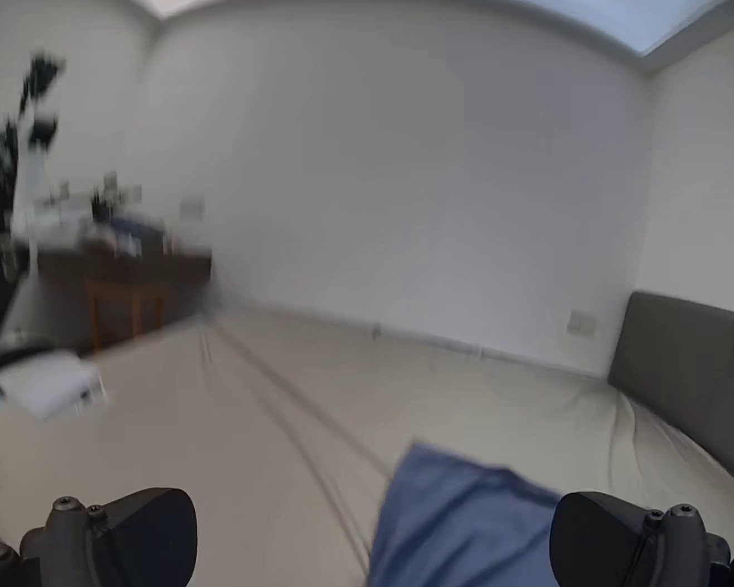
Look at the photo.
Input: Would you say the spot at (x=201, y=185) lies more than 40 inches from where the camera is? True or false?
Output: true
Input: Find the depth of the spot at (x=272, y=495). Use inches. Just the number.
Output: 15.8
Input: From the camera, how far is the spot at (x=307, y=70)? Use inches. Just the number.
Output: 56.6
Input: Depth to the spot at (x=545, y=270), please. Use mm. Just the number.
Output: 1409
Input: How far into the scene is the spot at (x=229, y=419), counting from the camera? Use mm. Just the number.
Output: 575
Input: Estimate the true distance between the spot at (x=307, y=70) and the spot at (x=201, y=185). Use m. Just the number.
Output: 0.851
